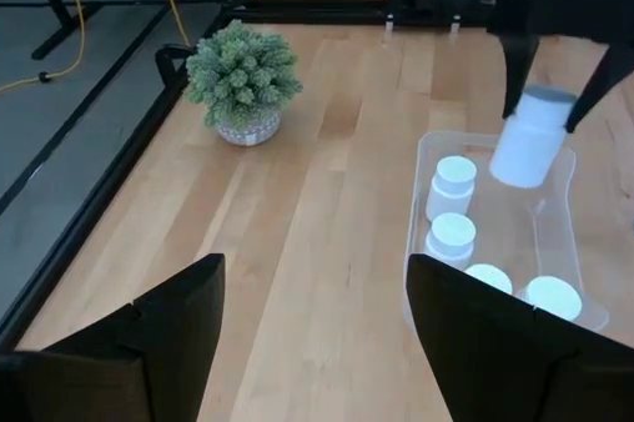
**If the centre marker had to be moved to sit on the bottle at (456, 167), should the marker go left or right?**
right

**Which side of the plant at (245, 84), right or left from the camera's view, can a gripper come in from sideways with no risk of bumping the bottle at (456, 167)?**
left

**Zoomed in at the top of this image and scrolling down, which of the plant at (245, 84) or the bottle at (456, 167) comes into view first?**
the plant

